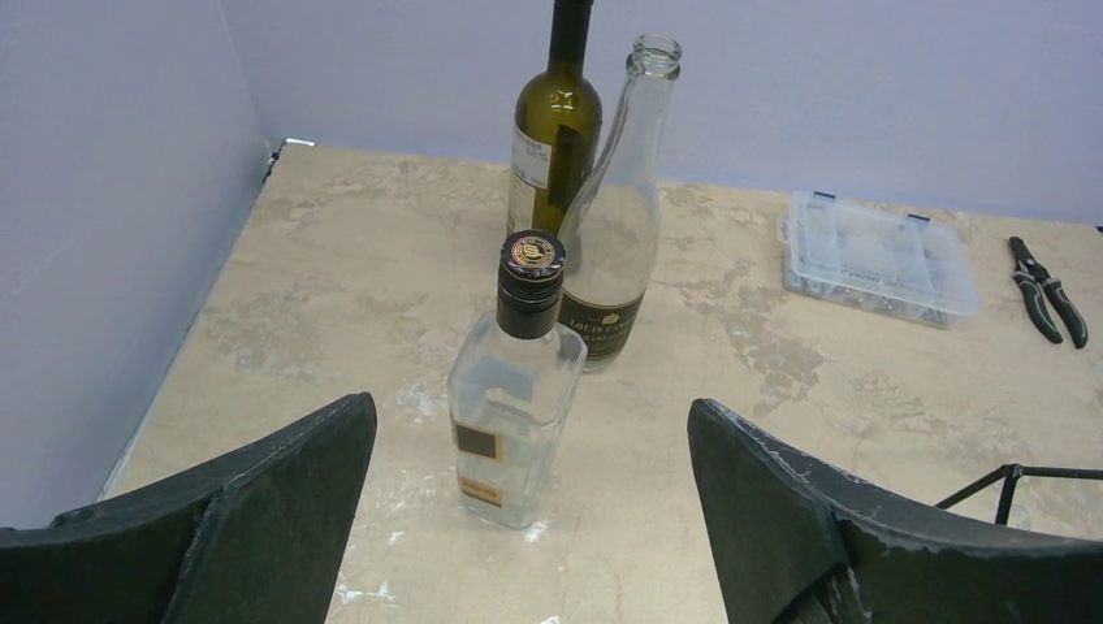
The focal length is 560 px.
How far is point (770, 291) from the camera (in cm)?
63.2
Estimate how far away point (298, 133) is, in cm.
70.0
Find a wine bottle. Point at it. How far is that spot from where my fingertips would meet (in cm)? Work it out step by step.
Where the fingertips would meet: pixel (530, 407), depth ≈ 14.8 cm
Wine bottle: pixel (557, 116), depth ≈ 45.1 cm
Ahead = object depth - fingertip depth = 45.1 - 14.8 = 30.3 cm
Right of the fingertips ≈ 0.6 cm
Down from the fingertips ≈ -18.4 cm
Total distance = √(ahead² + right² + down²) = √(30.3² + 0.6² + (-18.4)²) = 35.5 cm
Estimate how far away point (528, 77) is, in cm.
63.9
